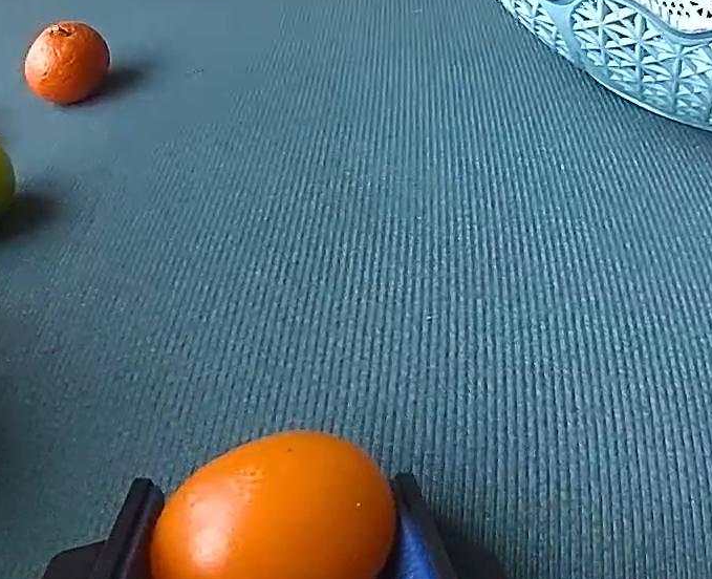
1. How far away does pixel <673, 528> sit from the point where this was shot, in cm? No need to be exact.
About 12 cm.
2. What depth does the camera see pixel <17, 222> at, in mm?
About 204 mm.
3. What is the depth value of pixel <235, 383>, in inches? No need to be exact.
About 6 in.
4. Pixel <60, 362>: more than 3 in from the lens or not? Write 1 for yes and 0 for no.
1
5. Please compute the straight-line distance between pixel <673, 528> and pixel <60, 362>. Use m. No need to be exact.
About 0.16 m.
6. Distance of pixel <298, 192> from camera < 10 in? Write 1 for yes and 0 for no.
1
